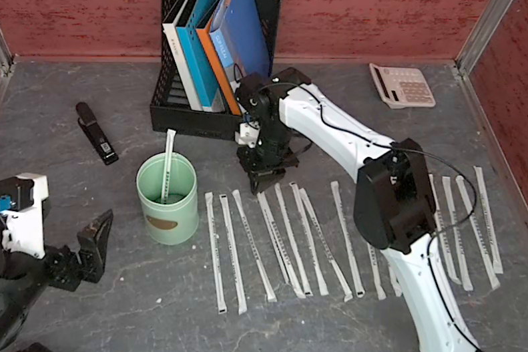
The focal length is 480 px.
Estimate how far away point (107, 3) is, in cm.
113.2
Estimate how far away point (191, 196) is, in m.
0.830
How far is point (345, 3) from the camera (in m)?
1.120
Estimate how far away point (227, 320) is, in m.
0.838
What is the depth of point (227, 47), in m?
0.894
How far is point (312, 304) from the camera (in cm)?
85.7
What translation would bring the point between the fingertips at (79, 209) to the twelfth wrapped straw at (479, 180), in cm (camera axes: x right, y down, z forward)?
73.6, 1.8, 36.7
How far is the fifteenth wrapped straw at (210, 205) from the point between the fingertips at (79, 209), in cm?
37.6
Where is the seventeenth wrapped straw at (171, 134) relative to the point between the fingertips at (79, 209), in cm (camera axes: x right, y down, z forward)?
10.5, -8.8, 20.8
